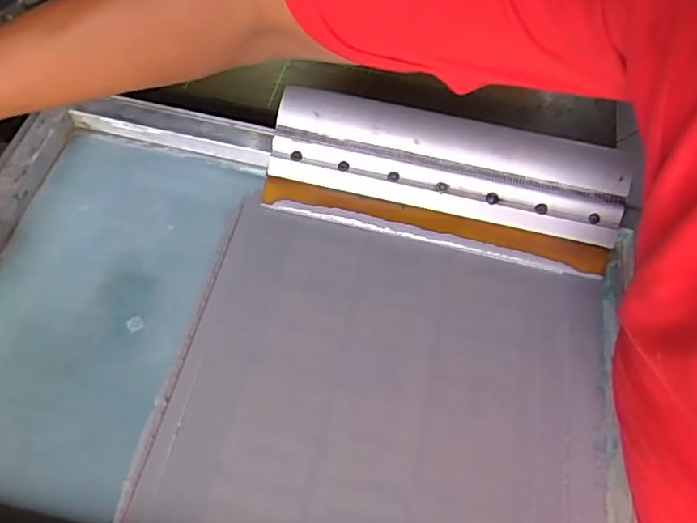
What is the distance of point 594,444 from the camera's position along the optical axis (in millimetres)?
479

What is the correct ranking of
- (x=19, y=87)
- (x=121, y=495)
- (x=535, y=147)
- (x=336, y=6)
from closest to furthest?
(x=336, y=6) → (x=19, y=87) → (x=121, y=495) → (x=535, y=147)

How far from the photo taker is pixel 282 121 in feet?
1.855

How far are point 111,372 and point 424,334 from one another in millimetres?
278

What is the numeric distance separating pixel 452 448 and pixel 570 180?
277mm

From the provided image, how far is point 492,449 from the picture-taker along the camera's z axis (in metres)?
0.470

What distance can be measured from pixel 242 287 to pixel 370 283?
12.2cm

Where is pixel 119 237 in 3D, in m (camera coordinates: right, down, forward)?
(-0.221, -0.023, 0.545)

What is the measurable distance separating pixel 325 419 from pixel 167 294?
0.616ft

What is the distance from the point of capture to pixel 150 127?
1.950 feet

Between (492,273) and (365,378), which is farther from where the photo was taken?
(492,273)

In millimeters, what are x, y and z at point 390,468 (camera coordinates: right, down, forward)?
(34, 168, 460)

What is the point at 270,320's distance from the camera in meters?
0.520

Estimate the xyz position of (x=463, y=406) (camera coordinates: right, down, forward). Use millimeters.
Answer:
(98, 124, 483)

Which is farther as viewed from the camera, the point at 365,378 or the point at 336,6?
the point at 365,378

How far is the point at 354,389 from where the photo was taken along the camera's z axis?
0.492m

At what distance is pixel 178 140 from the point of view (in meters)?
0.601

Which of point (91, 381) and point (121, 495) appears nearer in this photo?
point (121, 495)

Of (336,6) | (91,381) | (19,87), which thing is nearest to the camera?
(336,6)

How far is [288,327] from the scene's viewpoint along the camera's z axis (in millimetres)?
518

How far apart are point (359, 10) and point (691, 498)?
35.0 cm

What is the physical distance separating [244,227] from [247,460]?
22.5cm

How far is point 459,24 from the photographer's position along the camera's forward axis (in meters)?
0.284
